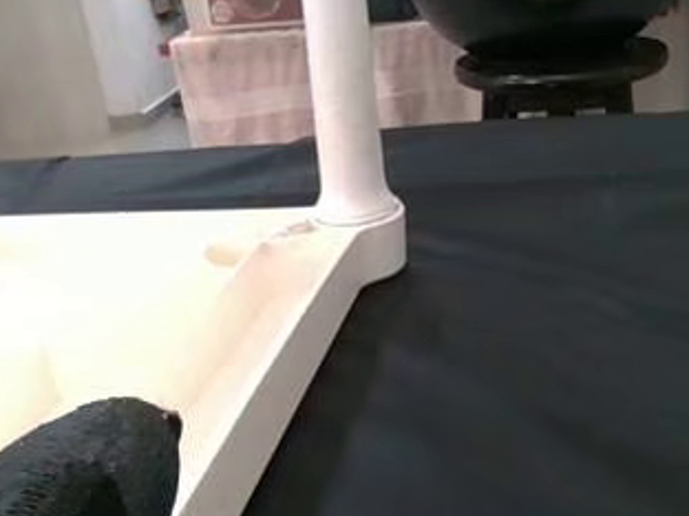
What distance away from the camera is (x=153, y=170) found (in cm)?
74.4

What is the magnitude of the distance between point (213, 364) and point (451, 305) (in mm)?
121

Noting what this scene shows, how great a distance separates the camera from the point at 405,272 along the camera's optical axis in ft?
1.59

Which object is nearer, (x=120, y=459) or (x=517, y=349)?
(x=120, y=459)

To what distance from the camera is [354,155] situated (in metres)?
0.48

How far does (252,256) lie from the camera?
1.562 feet

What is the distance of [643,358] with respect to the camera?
37.9 cm

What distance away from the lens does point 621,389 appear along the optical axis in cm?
35.9

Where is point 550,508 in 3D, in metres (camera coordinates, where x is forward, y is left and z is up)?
(0.296, -0.070, -0.085)

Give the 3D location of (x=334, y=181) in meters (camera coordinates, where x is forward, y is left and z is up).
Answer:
(0.488, 0.006, 0.040)

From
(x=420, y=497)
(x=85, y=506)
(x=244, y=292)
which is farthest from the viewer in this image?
(x=244, y=292)

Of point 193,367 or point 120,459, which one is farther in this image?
point 193,367

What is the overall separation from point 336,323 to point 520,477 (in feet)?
0.46

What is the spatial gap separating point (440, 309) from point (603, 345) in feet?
0.28

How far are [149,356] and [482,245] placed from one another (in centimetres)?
19.7

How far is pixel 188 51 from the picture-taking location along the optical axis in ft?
4.73

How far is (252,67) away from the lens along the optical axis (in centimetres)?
143.8

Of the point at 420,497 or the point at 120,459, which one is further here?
the point at 420,497

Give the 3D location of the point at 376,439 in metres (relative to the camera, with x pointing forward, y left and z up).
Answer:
(0.347, -0.012, -0.072)

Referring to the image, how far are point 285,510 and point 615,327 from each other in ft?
0.59

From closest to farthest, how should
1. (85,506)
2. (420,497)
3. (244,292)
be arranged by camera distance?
(85,506)
(420,497)
(244,292)

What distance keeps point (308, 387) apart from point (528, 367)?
0.10 metres

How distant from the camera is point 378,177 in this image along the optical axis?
0.50 meters
